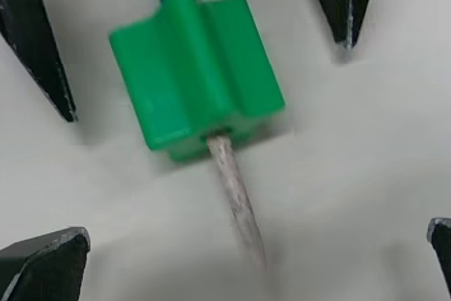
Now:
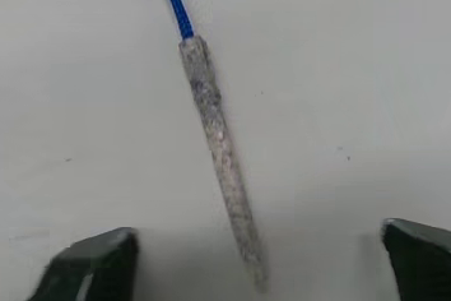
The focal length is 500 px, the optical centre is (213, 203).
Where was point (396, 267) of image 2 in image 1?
on the gripper
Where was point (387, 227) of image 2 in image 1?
on the gripper
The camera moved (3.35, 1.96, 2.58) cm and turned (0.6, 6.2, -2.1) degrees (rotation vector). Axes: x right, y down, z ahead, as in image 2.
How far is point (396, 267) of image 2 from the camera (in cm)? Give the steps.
Same point in image 1: it moves with the camera, so can't triangulate
Depth by eye ≈ 10.2 cm
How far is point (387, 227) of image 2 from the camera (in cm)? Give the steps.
Same point in image 1: it moves with the camera, so can't triangulate
Depth by eye ≈ 10.4 cm
